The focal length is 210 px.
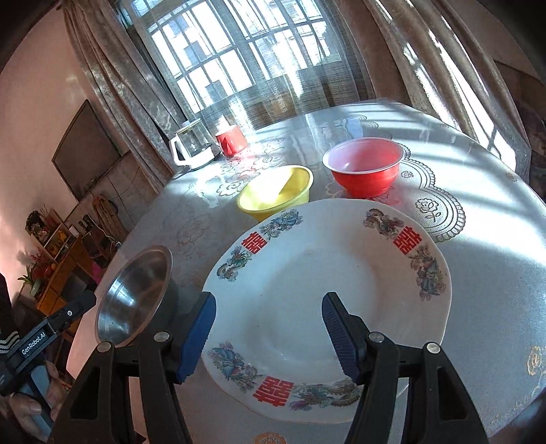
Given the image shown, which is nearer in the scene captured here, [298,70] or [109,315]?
[109,315]

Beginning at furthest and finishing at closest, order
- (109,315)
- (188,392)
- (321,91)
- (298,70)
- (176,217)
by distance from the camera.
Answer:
(321,91) → (298,70) → (176,217) → (109,315) → (188,392)

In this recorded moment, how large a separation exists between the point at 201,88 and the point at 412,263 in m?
1.367

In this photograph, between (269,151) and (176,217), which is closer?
(176,217)

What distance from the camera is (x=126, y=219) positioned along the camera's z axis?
1639 mm

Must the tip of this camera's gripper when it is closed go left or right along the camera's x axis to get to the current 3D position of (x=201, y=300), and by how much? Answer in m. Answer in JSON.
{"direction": "left", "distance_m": 0.036}

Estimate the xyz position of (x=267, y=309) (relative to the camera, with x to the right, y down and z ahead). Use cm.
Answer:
(-0.1, 6.2, 17.7)

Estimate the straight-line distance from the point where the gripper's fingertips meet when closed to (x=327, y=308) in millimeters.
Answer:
40

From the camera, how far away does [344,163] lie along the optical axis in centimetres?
29.2

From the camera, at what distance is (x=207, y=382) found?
16.6 cm

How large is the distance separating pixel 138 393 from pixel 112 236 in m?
2.100

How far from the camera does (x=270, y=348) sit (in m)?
0.145

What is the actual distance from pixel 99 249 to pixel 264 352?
7.970ft

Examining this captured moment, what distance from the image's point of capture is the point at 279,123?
754mm

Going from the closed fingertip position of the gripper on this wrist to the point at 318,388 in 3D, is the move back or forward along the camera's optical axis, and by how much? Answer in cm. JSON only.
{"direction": "back", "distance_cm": 3.2}

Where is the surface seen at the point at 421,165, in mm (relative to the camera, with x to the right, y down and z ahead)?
(251, -119, 260)

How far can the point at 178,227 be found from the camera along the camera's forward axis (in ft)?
1.395

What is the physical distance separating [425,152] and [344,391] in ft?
1.286

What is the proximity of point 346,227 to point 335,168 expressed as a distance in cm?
12.8

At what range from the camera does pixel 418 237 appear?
13.5 centimetres

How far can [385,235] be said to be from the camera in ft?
0.531

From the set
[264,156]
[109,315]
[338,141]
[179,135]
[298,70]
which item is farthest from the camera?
[298,70]

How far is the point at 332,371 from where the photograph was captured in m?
0.110

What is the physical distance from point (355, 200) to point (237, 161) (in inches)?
18.38

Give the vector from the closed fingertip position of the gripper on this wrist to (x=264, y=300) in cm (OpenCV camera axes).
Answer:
(-0.4, 1.9, 5.7)

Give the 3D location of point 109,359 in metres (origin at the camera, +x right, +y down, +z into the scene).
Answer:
(-0.061, 0.046, 0.053)
